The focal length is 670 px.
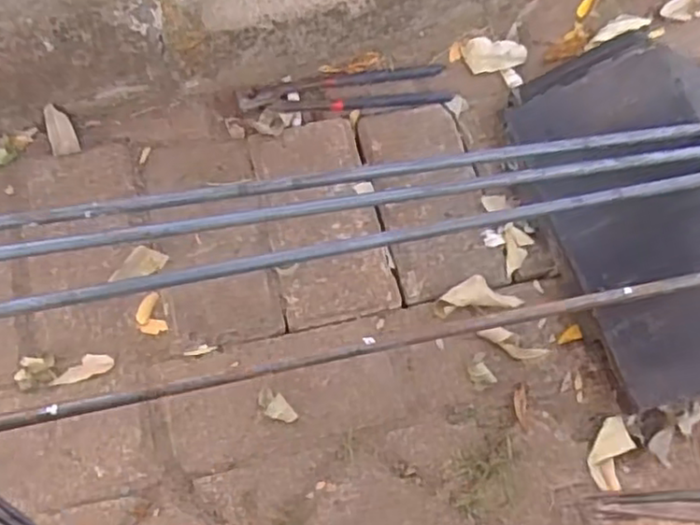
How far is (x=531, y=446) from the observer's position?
55.6 cm

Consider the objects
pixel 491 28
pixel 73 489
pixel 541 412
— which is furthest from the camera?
pixel 491 28

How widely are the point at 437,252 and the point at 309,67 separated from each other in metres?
0.234

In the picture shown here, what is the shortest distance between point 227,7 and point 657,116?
0.382 metres

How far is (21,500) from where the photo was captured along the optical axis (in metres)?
0.496

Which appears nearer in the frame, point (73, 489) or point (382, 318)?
point (73, 489)

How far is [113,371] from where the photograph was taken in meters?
0.553

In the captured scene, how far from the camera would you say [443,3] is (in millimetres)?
670

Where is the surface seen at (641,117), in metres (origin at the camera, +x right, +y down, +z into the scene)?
(0.250, -0.125, 0.589)

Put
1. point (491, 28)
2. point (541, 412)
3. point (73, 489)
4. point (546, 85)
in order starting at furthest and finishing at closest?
point (491, 28)
point (546, 85)
point (541, 412)
point (73, 489)

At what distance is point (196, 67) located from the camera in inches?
24.30

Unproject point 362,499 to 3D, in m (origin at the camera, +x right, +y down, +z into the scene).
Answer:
(0.009, 0.185, 0.524)

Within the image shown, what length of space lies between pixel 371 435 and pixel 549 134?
1.051 feet

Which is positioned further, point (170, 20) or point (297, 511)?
point (170, 20)

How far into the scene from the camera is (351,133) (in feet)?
2.144

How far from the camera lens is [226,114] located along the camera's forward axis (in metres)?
0.649

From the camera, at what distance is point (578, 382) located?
580 mm

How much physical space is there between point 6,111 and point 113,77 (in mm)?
104

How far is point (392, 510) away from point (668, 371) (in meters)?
0.244

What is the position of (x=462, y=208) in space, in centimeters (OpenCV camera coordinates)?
(10.5, -5.0, 63.3)

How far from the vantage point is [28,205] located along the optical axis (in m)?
0.594

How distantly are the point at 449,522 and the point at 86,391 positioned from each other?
0.308m

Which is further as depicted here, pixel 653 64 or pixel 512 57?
pixel 512 57
